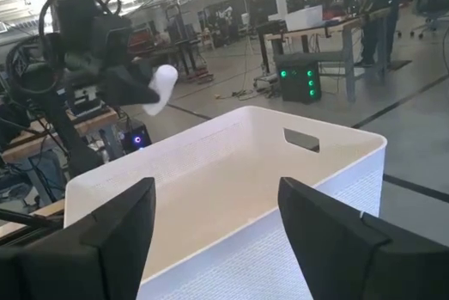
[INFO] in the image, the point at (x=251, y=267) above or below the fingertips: below
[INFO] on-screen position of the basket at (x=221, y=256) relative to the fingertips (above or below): below
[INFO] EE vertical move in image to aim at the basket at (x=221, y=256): down
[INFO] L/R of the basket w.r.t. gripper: right
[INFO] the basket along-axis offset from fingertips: 10 cm
